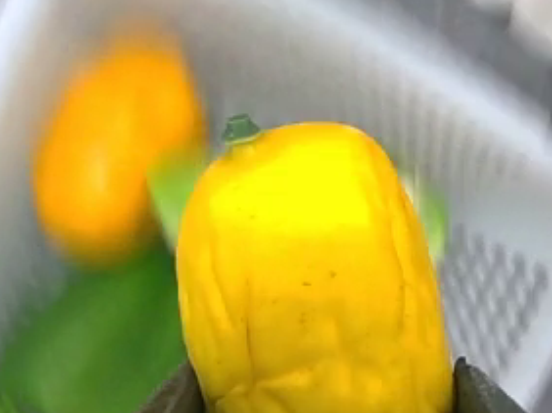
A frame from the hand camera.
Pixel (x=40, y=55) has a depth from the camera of 10.8 in.
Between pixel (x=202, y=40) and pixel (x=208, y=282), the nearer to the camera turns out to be pixel (x=208, y=282).
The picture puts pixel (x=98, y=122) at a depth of 11.7 in.
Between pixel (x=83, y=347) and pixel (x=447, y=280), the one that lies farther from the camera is pixel (x=447, y=280).
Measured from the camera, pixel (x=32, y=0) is 9.8 in away.
